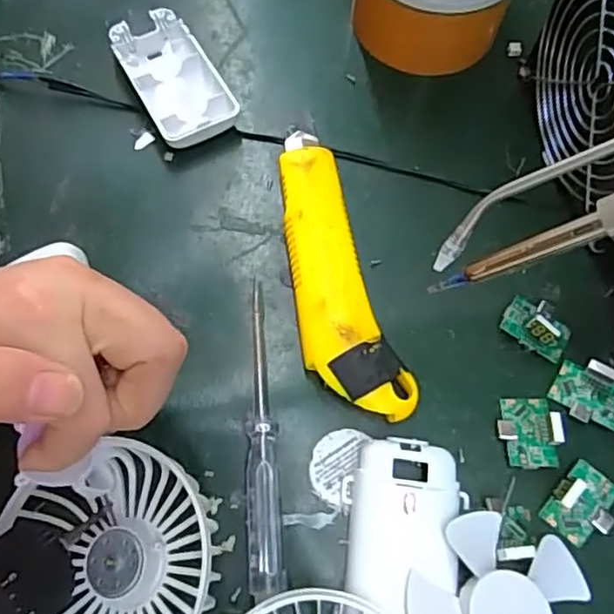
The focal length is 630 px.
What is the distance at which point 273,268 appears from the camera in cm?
31.9

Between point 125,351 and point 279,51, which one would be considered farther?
point 279,51

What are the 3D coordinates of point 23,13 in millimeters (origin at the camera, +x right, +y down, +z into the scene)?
(-178, -184, 368)

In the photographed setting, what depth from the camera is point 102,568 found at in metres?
0.25

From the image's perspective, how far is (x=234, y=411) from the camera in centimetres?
31.4

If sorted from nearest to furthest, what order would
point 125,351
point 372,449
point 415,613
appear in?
point 125,351 → point 415,613 → point 372,449

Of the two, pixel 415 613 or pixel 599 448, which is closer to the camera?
pixel 415 613

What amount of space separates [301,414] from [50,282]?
0.13 metres

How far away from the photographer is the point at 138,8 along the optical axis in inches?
14.65

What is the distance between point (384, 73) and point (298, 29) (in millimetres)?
63

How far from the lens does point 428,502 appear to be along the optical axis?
0.27 metres

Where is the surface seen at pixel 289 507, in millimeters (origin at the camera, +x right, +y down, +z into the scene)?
(-9, 84, 277)

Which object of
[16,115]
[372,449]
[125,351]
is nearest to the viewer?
[125,351]

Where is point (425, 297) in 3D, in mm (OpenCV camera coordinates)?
(57, -6, 317)

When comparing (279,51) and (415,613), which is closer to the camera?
(415,613)

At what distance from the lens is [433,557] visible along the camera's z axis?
258 millimetres

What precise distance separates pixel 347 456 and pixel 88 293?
0.450 feet

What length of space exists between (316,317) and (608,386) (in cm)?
13.2

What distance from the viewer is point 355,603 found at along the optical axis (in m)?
0.25

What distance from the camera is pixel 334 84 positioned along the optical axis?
0.36 m

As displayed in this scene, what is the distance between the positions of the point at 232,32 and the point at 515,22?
6.68 inches

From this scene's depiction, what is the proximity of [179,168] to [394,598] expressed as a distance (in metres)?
0.23

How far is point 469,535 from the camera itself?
0.26 meters
